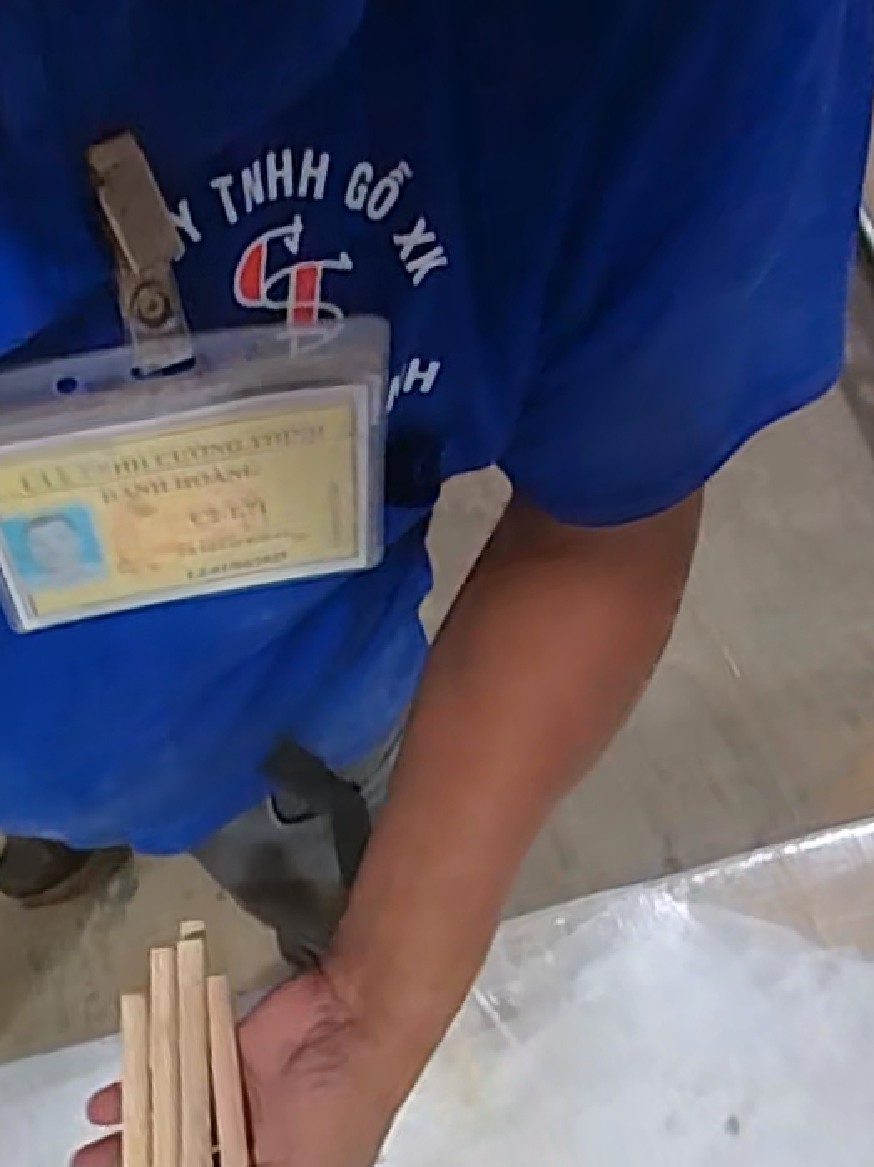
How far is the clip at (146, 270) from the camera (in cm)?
20.9
